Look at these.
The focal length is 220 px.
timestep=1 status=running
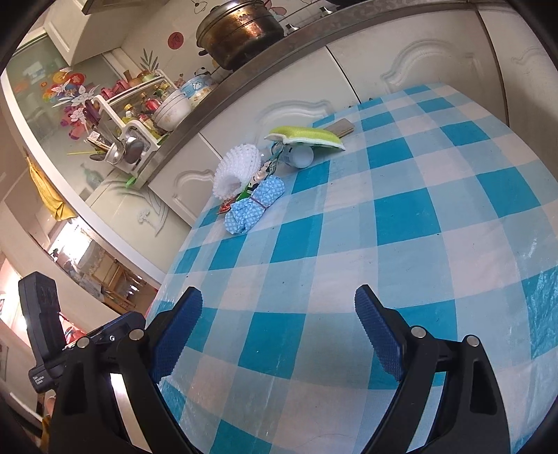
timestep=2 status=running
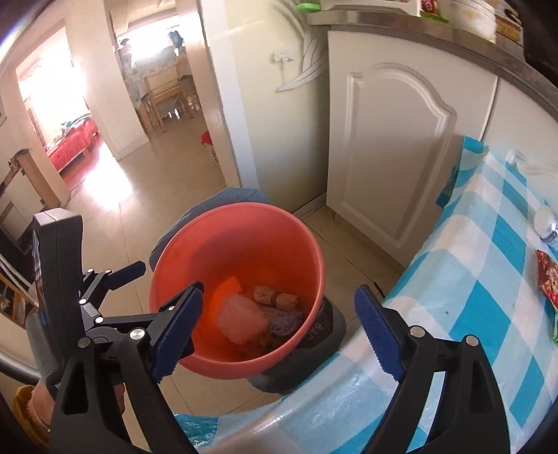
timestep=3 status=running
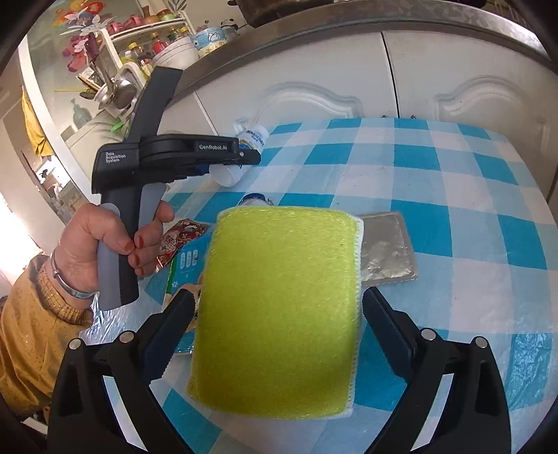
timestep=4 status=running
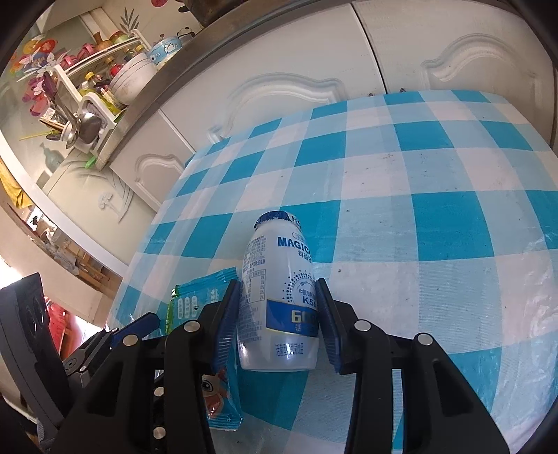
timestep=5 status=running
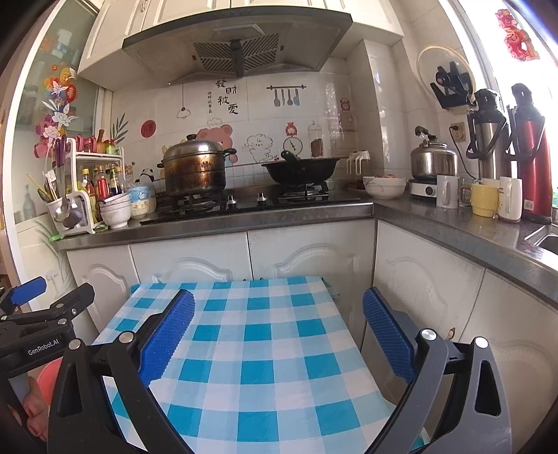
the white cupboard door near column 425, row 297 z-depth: 417 mm
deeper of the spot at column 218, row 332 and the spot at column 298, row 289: the spot at column 298, row 289
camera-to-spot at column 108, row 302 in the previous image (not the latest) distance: 1650 mm
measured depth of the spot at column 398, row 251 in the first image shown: 150 mm
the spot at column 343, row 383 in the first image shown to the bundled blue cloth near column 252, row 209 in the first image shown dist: 230 mm
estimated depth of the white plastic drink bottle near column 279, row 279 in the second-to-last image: 103 mm
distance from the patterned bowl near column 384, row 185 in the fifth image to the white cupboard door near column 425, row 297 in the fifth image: 397 mm
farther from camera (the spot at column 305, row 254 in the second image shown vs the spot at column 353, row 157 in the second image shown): the spot at column 353, row 157 in the second image shown
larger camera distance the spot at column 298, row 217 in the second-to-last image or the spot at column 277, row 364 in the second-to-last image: the spot at column 298, row 217 in the second-to-last image
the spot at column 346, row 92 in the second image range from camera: 443 mm
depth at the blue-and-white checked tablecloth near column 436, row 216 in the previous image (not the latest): 119 mm
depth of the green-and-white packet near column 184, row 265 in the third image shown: 190 mm
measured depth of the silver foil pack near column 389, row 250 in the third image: 137 mm
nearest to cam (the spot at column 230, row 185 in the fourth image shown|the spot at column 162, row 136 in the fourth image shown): the spot at column 230, row 185 in the fourth image shown
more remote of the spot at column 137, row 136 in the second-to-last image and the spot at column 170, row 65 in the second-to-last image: the spot at column 137, row 136 in the second-to-last image
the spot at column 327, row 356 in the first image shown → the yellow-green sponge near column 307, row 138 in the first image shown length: 253 mm
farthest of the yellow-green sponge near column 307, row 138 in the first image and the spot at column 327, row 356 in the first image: the yellow-green sponge near column 307, row 138 in the first image
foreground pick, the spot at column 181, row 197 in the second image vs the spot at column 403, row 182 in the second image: the spot at column 403, row 182 in the second image
